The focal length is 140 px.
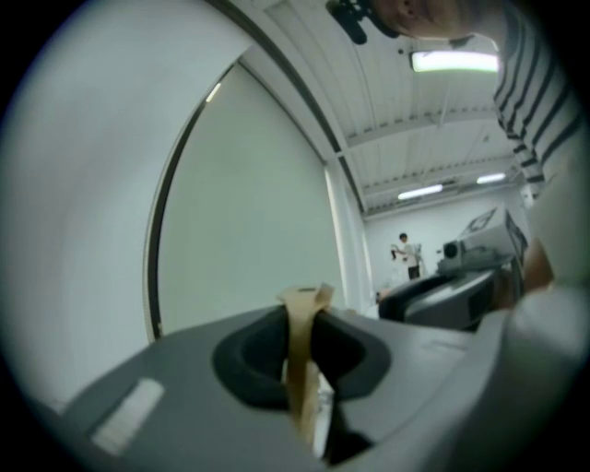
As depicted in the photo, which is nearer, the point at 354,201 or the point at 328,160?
the point at 328,160

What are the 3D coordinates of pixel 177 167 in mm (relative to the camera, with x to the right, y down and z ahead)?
(-301, -174, 269)

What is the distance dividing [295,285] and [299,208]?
44.9cm

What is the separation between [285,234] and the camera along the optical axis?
642 mm

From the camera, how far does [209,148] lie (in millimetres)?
361

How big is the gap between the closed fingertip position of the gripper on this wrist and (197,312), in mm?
297

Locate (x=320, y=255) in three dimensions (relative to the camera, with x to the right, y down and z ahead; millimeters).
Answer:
(173, 146, 978)

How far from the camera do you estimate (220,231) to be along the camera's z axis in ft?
1.178

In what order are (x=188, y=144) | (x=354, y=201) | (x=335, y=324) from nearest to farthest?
(x=335, y=324) → (x=188, y=144) → (x=354, y=201)

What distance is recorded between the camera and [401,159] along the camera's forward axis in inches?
79.74

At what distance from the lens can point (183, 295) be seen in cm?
23.9

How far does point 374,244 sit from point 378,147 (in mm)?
2789

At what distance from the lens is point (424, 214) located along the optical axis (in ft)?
10.485

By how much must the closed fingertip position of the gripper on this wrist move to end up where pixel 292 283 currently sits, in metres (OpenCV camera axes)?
(-0.023, 0.164, 0.498)

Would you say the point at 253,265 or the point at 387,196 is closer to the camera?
the point at 253,265

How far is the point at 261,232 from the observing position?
0.504 m

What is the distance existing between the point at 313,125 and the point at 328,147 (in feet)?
1.254

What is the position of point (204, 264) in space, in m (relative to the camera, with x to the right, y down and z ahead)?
(-0.223, 0.070, 0.299)

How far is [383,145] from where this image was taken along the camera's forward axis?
69.21 inches

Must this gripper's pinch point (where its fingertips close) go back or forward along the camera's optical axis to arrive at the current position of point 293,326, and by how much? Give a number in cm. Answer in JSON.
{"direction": "back", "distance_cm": 2.4}

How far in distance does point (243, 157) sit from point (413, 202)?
14.901 ft

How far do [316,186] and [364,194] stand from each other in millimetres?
2237

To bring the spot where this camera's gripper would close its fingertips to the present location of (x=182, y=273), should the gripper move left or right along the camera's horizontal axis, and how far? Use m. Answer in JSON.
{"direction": "left", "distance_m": 0.256}

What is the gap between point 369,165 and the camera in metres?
2.229

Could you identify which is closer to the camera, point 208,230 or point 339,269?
point 208,230

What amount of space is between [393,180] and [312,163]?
2.436m

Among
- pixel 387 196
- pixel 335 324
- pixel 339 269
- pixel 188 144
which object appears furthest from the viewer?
pixel 387 196
